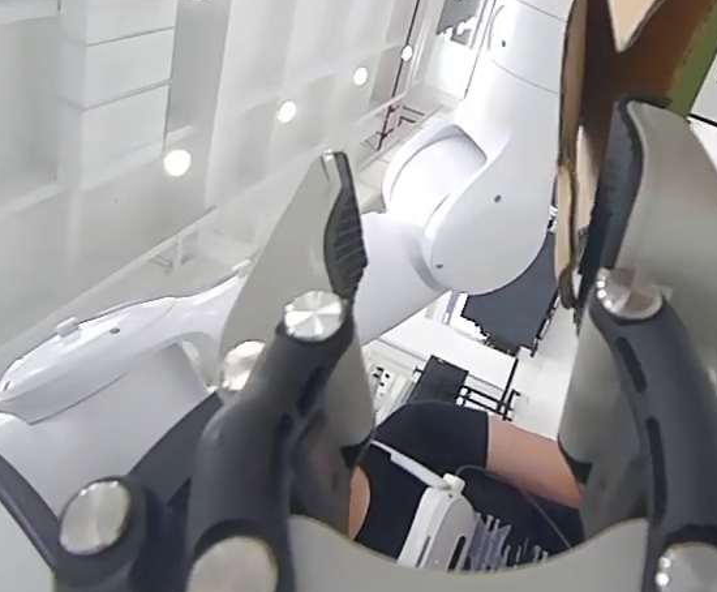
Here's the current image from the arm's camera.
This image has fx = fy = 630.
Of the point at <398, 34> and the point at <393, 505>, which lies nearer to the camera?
the point at <393, 505>

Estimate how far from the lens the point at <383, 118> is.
roughly 23 feet

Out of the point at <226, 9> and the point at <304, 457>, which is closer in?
the point at <304, 457>

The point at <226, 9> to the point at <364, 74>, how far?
roughly 7 feet

